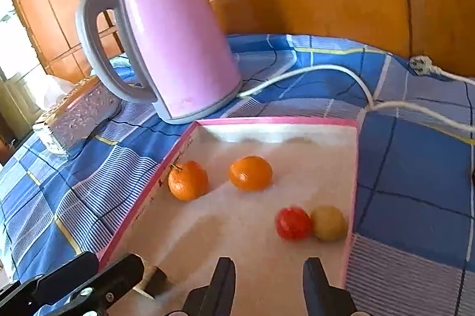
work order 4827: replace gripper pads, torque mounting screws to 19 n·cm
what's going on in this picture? a black gripper is reaching over a shallow box holding a few small round orange, red and brownish items, with a pink kettle and a tissue box behind it.
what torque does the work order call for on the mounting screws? the mounting screws should be torqued to 19 n·cm.
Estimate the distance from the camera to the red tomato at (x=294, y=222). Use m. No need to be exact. 0.20 metres
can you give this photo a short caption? gripper over a tray of fruit
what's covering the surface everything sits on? a blue plaid cloth
